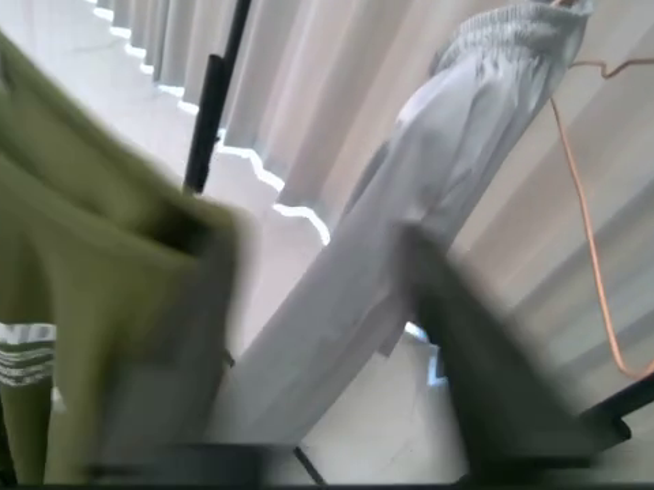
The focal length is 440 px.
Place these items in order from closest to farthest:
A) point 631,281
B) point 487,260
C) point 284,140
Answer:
point 631,281 → point 487,260 → point 284,140

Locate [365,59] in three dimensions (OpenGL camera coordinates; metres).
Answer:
(0.114, 0.559, -1.328)

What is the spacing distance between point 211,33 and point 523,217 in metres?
1.31

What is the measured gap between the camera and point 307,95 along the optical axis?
1519 mm

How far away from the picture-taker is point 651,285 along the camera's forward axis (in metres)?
1.05

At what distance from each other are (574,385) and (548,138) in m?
0.67

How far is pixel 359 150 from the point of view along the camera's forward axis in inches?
58.03

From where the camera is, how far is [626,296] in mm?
1091

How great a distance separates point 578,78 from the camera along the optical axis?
0.98 meters

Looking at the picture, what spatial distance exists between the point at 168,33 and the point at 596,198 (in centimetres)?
168.9

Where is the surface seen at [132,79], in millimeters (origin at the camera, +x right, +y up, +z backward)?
(-876, 750, -1893)

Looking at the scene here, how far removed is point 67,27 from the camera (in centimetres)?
198.3

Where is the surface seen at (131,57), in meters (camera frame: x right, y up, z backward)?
(-0.938, 0.902, -2.009)

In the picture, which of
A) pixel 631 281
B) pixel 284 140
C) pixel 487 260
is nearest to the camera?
pixel 631 281

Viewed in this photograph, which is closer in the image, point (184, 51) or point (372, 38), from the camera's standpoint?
point (372, 38)

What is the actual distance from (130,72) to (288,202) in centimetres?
100.7

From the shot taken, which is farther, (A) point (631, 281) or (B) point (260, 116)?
(B) point (260, 116)

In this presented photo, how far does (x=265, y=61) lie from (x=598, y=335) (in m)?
1.35

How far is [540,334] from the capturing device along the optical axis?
126.3 centimetres

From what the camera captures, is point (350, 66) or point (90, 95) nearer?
point (350, 66)

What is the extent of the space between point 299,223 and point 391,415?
0.76 metres

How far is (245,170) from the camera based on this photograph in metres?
1.76

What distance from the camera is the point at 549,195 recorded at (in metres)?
1.09
